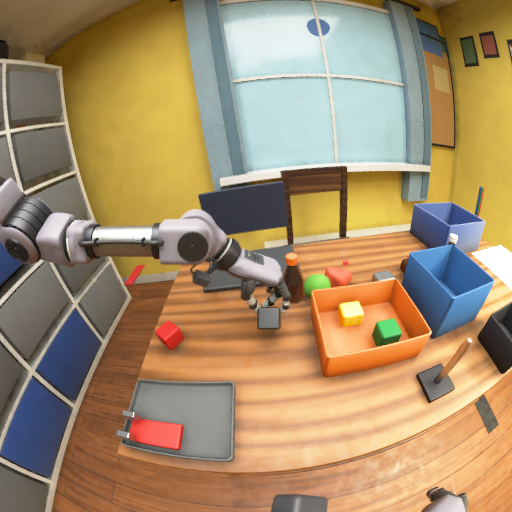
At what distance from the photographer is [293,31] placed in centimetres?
100.0

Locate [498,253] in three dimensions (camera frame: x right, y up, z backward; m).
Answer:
(1.011, 0.010, -0.523)

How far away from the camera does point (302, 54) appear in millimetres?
1107

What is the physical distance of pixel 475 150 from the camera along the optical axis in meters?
1.156

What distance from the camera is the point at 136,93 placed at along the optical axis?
4.005ft

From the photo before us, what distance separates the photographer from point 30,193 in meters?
0.854

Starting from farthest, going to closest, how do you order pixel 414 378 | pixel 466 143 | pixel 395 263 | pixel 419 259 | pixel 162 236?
pixel 466 143, pixel 395 263, pixel 419 259, pixel 414 378, pixel 162 236

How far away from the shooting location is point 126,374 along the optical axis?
3.851 ft

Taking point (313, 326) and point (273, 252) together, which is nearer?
point (313, 326)

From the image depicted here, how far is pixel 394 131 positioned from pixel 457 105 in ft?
3.148

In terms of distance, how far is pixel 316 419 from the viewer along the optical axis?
11.79 inches

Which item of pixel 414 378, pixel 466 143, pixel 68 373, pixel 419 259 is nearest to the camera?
pixel 414 378

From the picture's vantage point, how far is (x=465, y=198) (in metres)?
1.467

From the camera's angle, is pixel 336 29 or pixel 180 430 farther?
pixel 336 29

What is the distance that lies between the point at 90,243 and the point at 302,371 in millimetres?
434

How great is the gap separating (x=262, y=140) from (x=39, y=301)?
6.000 feet

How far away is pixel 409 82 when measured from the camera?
1.085m

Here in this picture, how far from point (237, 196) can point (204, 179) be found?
108.5cm

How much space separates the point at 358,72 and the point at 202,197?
1614 millimetres

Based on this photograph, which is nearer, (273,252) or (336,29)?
(273,252)

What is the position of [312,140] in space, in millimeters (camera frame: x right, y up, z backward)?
(421, 860, -1462)

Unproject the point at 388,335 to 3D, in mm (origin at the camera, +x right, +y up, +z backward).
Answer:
(259, -155, -360)

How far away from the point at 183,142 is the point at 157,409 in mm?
1668
